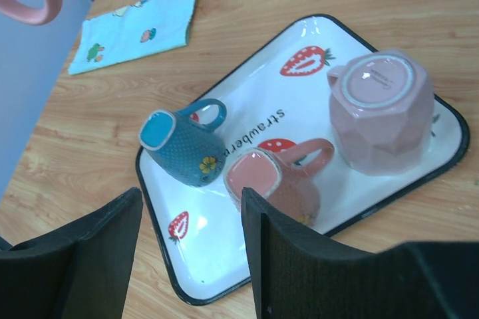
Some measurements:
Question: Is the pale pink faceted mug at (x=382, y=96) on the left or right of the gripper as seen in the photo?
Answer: right

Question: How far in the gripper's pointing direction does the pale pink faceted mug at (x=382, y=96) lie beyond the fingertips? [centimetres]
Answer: 9.1

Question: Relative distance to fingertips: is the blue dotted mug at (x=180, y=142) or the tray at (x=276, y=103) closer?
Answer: blue dotted mug

